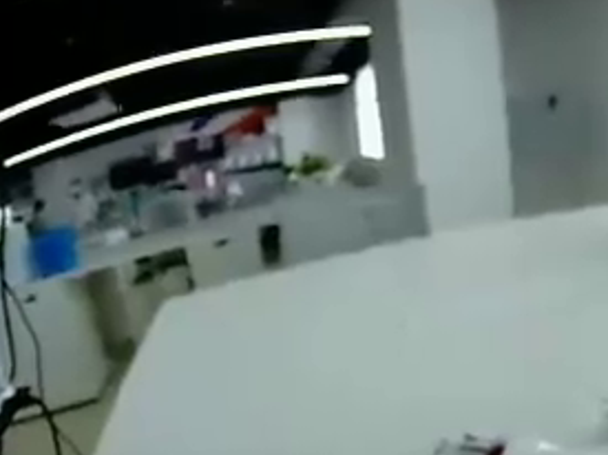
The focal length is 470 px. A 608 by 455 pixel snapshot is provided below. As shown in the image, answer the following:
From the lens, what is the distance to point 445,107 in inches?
110.77

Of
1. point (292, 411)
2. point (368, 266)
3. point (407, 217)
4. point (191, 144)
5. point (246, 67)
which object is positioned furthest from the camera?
point (246, 67)

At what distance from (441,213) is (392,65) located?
1028mm

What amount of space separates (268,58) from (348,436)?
222.32 inches

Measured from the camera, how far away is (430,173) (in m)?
2.856

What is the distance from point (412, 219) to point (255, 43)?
393.5 cm

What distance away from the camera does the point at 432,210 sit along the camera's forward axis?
9.495 ft

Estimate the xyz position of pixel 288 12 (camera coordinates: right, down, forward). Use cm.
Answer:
(-29.0, -215.8, 440.7)

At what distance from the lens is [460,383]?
17.79 inches

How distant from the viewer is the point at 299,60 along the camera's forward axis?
5.626 m

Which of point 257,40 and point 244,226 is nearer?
point 244,226

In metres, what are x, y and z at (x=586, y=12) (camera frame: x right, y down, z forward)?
(1.767, -1.591, 2.566)

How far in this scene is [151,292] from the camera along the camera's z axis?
4.073 metres

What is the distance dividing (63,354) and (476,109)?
2900 millimetres

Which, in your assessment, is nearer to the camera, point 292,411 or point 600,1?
point 292,411

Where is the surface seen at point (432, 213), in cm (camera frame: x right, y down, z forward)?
(80.6, -9.7, 289.9)

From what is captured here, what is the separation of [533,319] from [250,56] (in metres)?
5.438

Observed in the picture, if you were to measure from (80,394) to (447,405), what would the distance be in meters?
2.543

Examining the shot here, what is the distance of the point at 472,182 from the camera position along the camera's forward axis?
9.592ft

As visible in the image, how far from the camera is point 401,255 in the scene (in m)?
1.089

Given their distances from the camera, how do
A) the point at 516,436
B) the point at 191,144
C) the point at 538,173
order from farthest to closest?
1. the point at 191,144
2. the point at 538,173
3. the point at 516,436

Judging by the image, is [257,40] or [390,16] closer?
[390,16]

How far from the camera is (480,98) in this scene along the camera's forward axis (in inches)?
112.01
